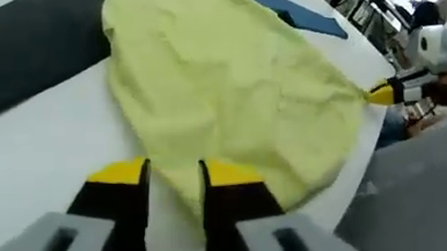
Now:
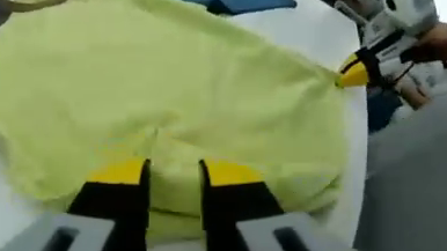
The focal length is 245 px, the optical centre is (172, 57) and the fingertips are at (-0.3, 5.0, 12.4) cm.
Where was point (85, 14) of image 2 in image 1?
out of view
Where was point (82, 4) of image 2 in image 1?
out of view
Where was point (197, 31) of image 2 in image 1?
[267, 29]
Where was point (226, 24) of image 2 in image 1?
[290, 31]
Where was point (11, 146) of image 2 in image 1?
[121, 58]
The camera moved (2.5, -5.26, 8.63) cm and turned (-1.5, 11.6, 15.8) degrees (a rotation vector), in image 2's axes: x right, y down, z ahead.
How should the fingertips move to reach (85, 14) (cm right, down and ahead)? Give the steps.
Match in image 1: out of view, so can't triangulate
Depth by eye ≈ 28.1 cm
Right of the camera ≈ -10.6 cm
Down from the camera ≈ -5.2 cm
From the fingertips = (right, down, depth) - fingertips = (-10.6, -5.2, 28.1) - (-0.3, 5.0, 12.4) = (-10.3, -10.2, 15.7) cm
Between the fingers? no
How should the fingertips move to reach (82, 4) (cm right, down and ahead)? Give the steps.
Match in image 1: out of view, so can't triangulate
Depth by eye ≈ 30.0 cm
Right of the camera ≈ -11.7 cm
Down from the camera ≈ -7.0 cm
From the fingertips = (right, down, depth) - fingertips = (-11.7, -7.0, 30.0) - (-0.3, 5.0, 12.4) = (-11.4, -12.0, 17.6) cm
Between the fingers? no
